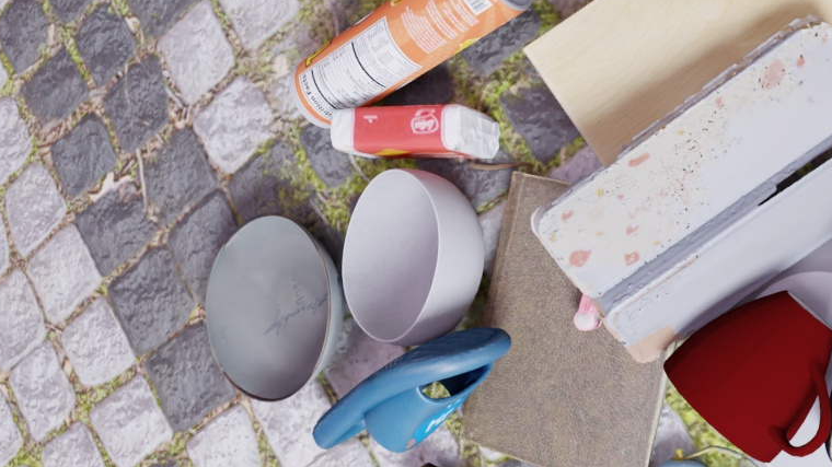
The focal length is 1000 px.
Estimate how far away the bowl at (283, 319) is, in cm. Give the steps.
Endpoints: (271, 215), (271, 402)
Actual size ≈ 15.6 cm
Size in the image = 402 − 215 = 187 px
Distance from the camera = focal length × actual size ÷ size in the image = 1000 × 15.6 ÷ 187 = 83.4 cm
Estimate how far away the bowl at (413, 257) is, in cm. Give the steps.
Endpoints: (413, 169), (413, 346)
Actual size ≈ 13.7 cm
Size in the image = 346 − 169 = 177 px
Distance from the camera = focal length × actual size ÷ size in the image = 1000 × 13.7 ÷ 177 = 77.4 cm
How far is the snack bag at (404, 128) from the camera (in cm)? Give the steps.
Endpoints: (329, 129), (500, 132)
Actual size ≈ 13.5 cm
Size in the image = √((500 − 329)² + (132 − 129)²) = 171 px
Distance from the camera = focal length × actual size ÷ size in the image = 1000 × 13.5 ÷ 171 = 78.9 cm
